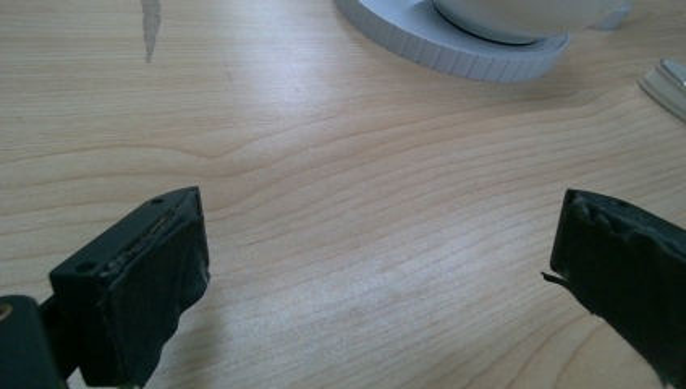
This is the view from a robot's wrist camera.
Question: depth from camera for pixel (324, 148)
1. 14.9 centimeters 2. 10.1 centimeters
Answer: 1

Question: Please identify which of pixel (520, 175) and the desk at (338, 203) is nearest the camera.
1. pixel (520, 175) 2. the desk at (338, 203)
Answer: 2

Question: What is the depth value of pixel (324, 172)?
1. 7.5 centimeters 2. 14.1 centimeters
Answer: 2

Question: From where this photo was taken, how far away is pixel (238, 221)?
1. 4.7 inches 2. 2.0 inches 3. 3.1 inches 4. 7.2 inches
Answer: 1

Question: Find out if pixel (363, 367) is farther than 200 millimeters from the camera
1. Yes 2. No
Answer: 2

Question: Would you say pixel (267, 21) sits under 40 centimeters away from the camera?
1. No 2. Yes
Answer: 2

